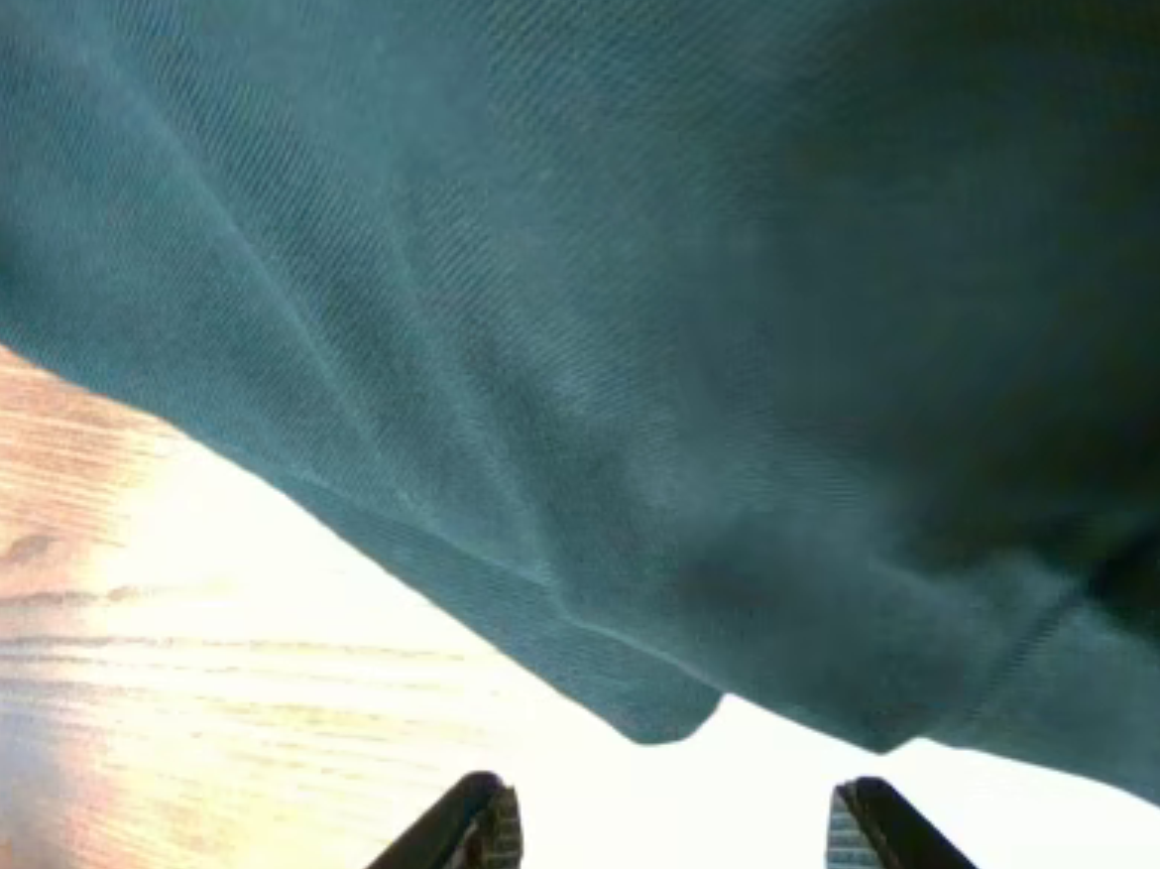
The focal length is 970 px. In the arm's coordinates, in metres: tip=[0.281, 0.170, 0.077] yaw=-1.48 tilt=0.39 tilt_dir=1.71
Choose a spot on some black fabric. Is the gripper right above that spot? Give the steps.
Black fabric: pixel (932, 331)
Where the gripper would land: (856, 490)
Gap right in the picture ≈ 0.009 m
Gap up in the picture ≈ 0.028 m
Picture right, in the arm's axes = (cos(yaw), sin(yaw)) = (cos(-1.48), sin(-1.48)) = (0.091, -0.996)
Picture up, in the arm's axes = (-sin(yaw), cos(yaw)) = (0.996, 0.091)
Move = gap right × picture right + gap up × picture up = 0.009 × (0.091, -0.996) + 0.028 × (0.996, 0.091) = (0.029, -0.006) m
New position = tip + move = (0.281, 0.170) + (0.029, -0.006) = (0.310, 0.164) m
Distance to move = √(0.029² + (-0.006)²) = 0.030 m
Lined up (within 0.02 m)? 0.030 ≥ 0.02, so no
